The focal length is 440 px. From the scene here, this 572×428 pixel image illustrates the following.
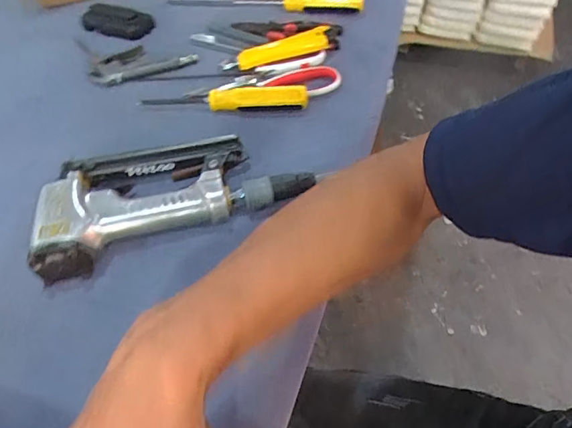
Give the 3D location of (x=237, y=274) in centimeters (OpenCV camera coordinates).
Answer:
(-2.7, 3.4, 25.0)

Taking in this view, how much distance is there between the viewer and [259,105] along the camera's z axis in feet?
1.700

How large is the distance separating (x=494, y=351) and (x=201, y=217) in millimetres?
986

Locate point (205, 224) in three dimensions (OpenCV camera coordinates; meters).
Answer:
(-0.076, 0.010, 0.416)

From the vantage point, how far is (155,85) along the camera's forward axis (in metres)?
0.551

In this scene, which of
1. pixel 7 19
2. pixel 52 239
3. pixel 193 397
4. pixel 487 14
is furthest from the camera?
pixel 487 14

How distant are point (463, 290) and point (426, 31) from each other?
2.945ft

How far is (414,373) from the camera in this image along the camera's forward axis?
1105 mm

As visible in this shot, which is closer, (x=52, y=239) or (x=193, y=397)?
(x=193, y=397)

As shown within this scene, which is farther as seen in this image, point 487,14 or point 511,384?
point 487,14

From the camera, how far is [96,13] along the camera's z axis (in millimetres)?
640

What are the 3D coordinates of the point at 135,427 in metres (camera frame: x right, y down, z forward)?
(-0.064, 0.092, 0.190)

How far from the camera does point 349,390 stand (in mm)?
563

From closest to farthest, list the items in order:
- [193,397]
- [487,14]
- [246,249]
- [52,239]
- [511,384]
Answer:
[193,397], [246,249], [52,239], [511,384], [487,14]

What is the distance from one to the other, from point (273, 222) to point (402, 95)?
131.1cm

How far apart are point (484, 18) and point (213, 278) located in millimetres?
1621

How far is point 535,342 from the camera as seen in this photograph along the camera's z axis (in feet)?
3.609

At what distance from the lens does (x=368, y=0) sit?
0.627m

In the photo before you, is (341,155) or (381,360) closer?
(341,155)

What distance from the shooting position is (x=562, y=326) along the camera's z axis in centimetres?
110.1

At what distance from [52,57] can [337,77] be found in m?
0.426

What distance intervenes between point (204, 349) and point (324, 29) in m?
0.478

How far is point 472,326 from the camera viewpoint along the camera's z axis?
112.1cm
